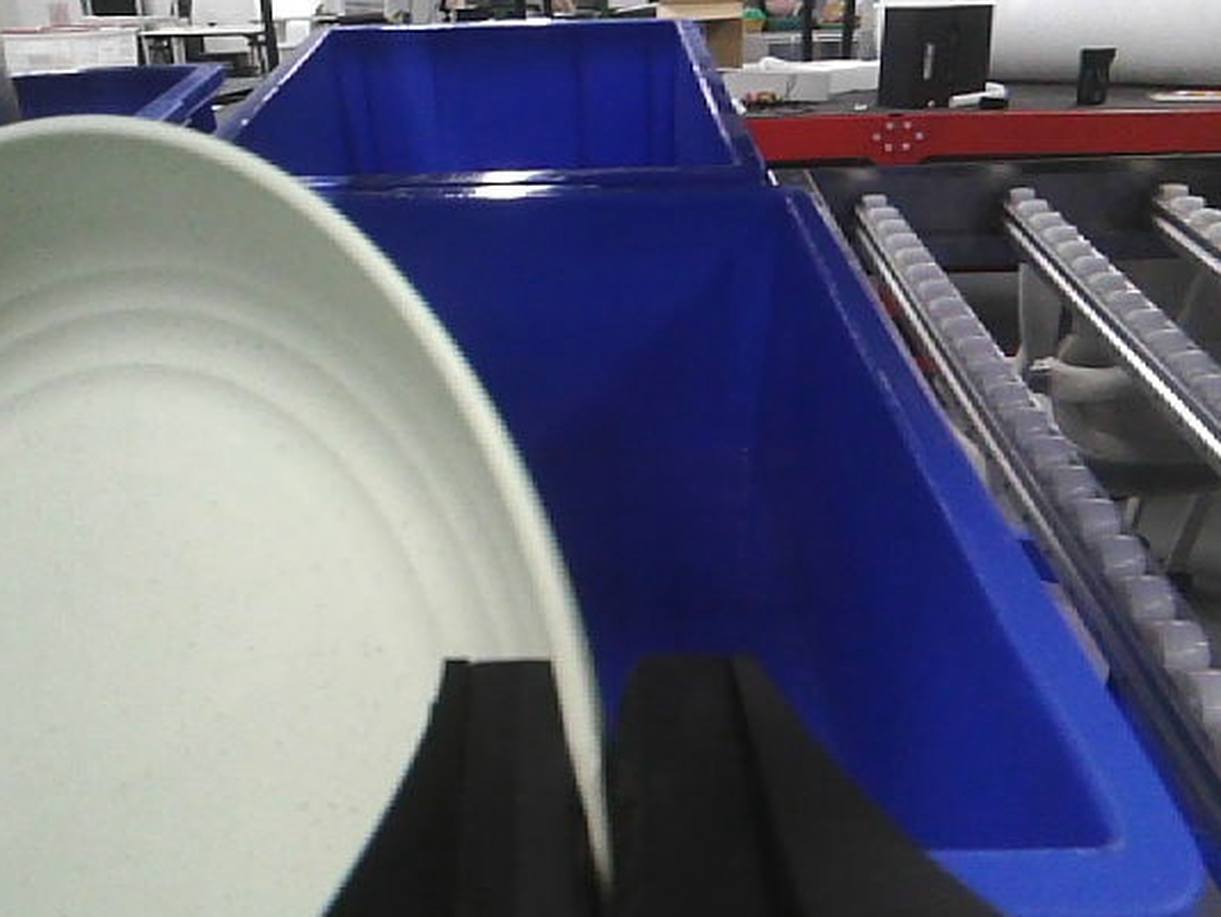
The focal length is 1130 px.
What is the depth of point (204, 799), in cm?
16.8
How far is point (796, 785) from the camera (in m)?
0.088
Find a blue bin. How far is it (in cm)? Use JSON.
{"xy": [543, 101], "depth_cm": 106.4}
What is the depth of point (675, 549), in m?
0.625
